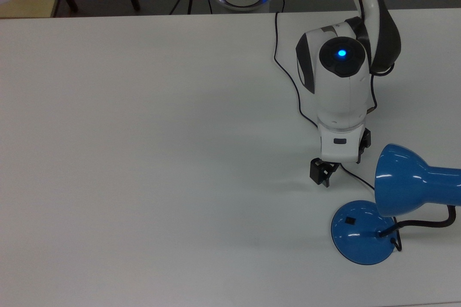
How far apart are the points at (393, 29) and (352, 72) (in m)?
0.144
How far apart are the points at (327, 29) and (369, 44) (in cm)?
7.6
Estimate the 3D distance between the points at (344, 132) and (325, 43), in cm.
15.8
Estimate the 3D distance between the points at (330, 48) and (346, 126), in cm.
14.0
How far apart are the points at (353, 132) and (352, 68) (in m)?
0.134
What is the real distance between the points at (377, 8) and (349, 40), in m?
0.114
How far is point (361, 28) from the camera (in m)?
0.642
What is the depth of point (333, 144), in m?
0.661
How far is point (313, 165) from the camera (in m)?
0.768
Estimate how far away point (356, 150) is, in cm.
65.3
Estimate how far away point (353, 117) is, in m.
0.639
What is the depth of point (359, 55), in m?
0.568
